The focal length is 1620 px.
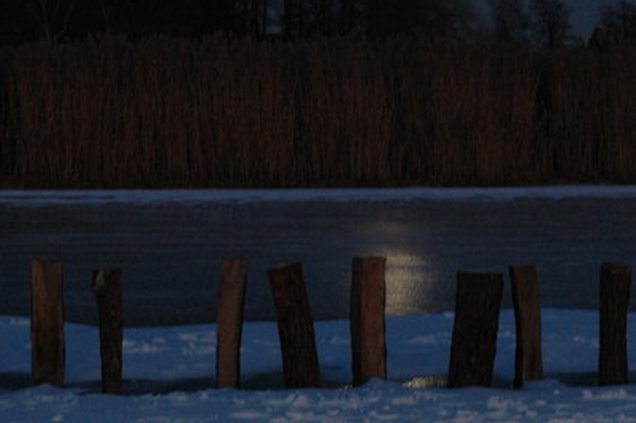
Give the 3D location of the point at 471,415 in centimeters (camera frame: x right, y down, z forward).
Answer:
(55, 73, 584)

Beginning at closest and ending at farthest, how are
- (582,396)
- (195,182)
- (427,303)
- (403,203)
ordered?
(582,396)
(427,303)
(403,203)
(195,182)

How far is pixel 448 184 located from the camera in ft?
62.4

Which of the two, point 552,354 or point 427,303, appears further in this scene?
point 427,303

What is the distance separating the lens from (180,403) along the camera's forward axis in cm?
620

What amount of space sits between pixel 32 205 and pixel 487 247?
6510 millimetres

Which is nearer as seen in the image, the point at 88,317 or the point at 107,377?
the point at 107,377

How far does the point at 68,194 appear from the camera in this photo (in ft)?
58.9

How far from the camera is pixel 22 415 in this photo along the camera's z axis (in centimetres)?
600

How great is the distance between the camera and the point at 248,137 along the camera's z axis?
19.2m

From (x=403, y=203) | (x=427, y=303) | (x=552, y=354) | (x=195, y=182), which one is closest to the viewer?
(x=552, y=354)

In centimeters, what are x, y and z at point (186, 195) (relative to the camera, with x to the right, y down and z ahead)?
(-141, -17, 1740)

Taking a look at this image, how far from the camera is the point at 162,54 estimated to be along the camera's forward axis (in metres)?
19.6

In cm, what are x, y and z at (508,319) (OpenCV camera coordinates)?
(99, 56, 843)

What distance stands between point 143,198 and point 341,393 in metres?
11.1

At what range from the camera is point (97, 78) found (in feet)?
64.4

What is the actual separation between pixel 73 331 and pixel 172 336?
621mm

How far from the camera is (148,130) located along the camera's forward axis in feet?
63.7

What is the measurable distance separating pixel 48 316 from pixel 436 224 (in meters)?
7.38

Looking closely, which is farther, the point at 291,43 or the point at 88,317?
the point at 291,43

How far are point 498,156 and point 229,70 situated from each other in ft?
11.1

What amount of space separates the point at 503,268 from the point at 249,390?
402 centimetres

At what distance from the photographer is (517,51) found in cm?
1981
